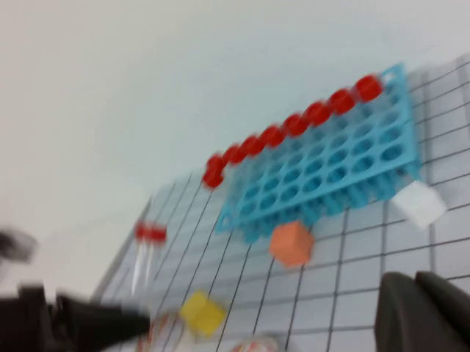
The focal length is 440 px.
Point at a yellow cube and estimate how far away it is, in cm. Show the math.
Pixel: (200, 312)
Opposite edges: (186, 300), (217, 327)
Span in the image = √((217 - 186)² + (327 - 300)²) = 41 px
True span ≈ 4.7 cm
Depth = focal length · true span / span in the image = 440 · 4.7 / 41 = 50.4 cm
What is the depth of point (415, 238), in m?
0.407
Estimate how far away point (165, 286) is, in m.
0.635
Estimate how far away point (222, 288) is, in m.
0.544
